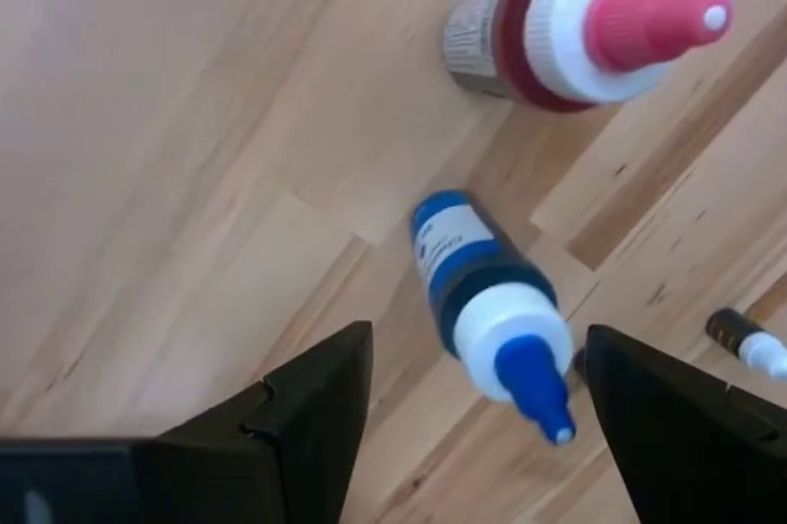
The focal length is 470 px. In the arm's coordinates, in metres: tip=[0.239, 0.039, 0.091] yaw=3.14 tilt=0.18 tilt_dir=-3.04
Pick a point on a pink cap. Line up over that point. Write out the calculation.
Pink cap: pixel (634, 29)
Spot straight below the gripper: (489, 347)
Offset right in the image ≈ 0.017 m
Offset up in the image ≈ 0.064 m
Image right, in the arm's axes = (cos(yaw), sin(yaw)) = (cos(3.14), sin(3.14)) = (-1.000, 0.002)
Image up, in the arm's axes = (-sin(yaw), cos(yaw)) = (-0.002, -1.000)
Move = offset right × image right + offset up × image up = 0.017 × (-1.000, 0.002) + 0.064 × (-0.002, -1.000) = (-0.017, -0.064) m
Goal = tip + move = (0.239, 0.039) + (-0.017, -0.064) = (0.222, -0.025) m
Distance to move = √((-0.017)² + (-0.064)²) = 0.066 m
Lined up before the move (within 0.02 m)? 0.066 ≥ 0.02, so no
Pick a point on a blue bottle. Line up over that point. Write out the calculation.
Blue bottle: pixel (464, 262)
Spot straight below the gripper: (489, 347)
Offset right in the image ≈ -0.001 m
Offset up in the image ≈ 0.012 m
Image right, in the arm's axes = (cos(yaw), sin(yaw)) = (cos(3.14), sin(3.14)) = (-1.000, 0.002)
Image up, in the arm's axes = (-sin(yaw), cos(yaw)) = (-0.002, -1.000)
Move = offset right × image right + offset up × image up = -0.001 × (-1.000, 0.002) + 0.012 × (-0.002, -1.000) = (0.001, -0.012) m
Goal = tip + move = (0.239, 0.039) + (0.001, -0.012) = (0.240, 0.027) m
Distance to move = √(0.001² + (-0.012)²) = 0.012 m
Lined up before the move (within 0.02 m)? 0.012 < 0.02, so yes
